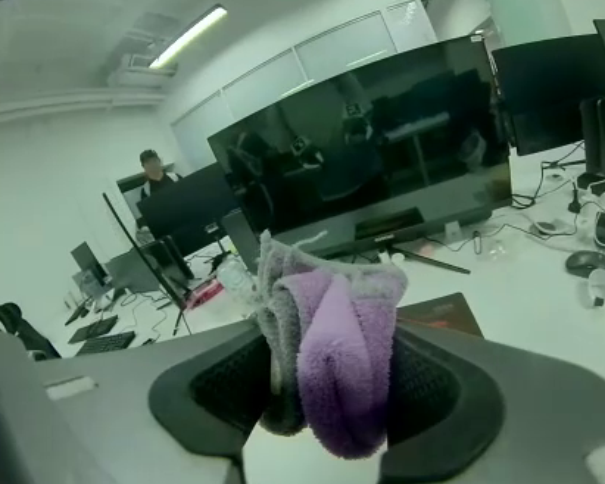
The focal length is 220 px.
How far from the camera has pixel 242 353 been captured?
8.6 cm

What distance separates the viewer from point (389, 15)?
1761 millimetres

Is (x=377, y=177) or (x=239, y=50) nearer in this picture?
(x=377, y=177)

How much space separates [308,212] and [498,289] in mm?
430

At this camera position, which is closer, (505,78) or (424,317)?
(424,317)

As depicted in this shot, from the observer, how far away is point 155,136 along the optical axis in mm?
3149

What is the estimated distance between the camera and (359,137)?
0.393 metres

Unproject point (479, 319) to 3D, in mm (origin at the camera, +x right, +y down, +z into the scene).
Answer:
(301, 148, 317)

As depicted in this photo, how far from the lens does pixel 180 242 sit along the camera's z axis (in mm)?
1097

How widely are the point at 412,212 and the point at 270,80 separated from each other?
10.031ft

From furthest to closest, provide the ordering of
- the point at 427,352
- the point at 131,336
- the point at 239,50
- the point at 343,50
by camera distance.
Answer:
the point at 239,50 > the point at 343,50 > the point at 131,336 > the point at 427,352

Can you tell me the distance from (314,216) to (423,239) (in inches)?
12.69

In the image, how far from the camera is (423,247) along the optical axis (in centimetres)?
54.1

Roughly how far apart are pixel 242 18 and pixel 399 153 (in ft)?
11.637

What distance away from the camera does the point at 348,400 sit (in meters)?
0.080

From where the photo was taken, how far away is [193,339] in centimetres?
8.3

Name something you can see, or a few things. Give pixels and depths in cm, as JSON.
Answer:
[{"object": "cloth", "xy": [334, 346], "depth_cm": 7.9}]

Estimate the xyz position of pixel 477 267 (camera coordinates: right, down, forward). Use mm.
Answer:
(384, 68, 412)
